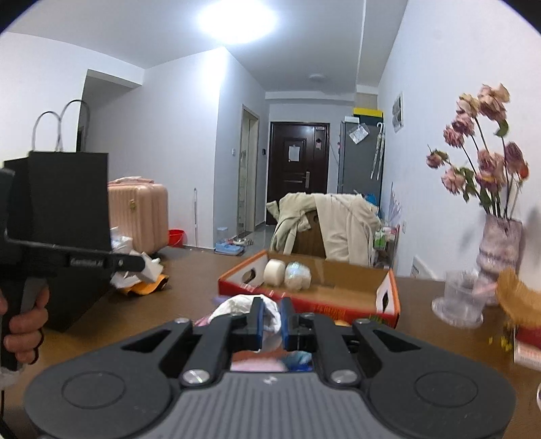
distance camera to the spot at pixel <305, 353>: 31.8cm
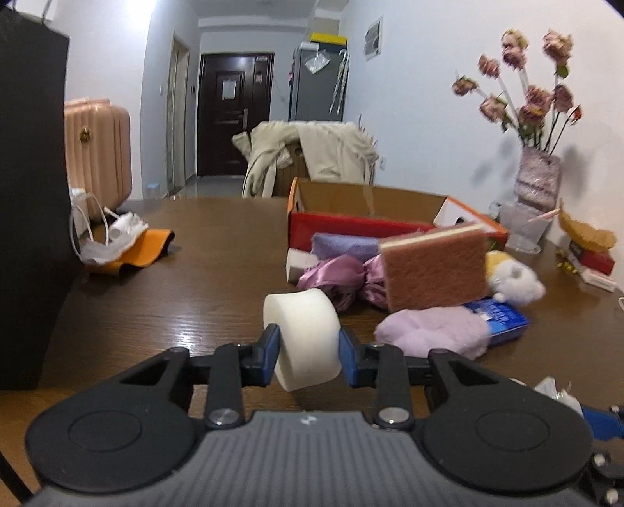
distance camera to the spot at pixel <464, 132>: 102.6cm
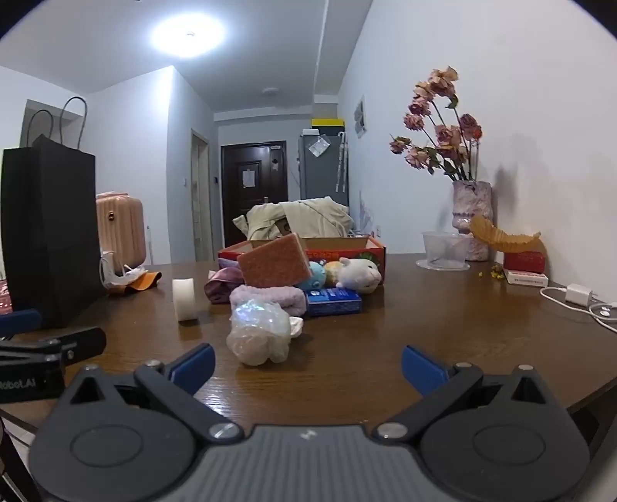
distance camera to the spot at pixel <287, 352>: 27.3cm
